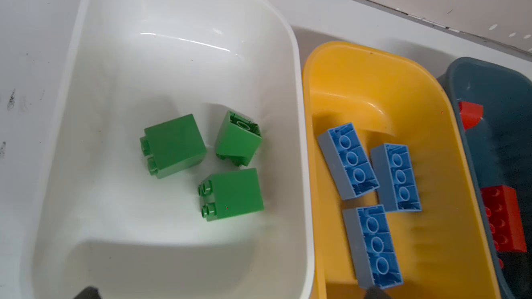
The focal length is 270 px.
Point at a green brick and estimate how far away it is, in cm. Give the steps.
Location: (173, 147)
Endpoints: (145, 156), (200, 135)
Size in the image = √((200 - 145)² + (156 - 135)²) = 59 px
True size ≈ 4.3 cm
Depth = focal length · true size / size in the image = 270 · 4.3 / 59 = 19.7 cm
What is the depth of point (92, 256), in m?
0.193
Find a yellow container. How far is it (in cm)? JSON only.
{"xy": [366, 87], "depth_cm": 29.2}
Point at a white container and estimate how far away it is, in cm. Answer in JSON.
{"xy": [181, 45], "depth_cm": 26.3}
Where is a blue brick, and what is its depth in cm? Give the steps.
Location: (345, 155)
Endpoints: (329, 169), (365, 153)
Size in the image = √((365 - 329)² + (169 - 153)²) = 39 px
True size ≈ 3.9 cm
Depth = focal length · true size / size in the image = 270 · 3.9 / 39 = 27.0 cm
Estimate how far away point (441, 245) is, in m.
0.250
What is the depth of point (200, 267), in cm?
21.3
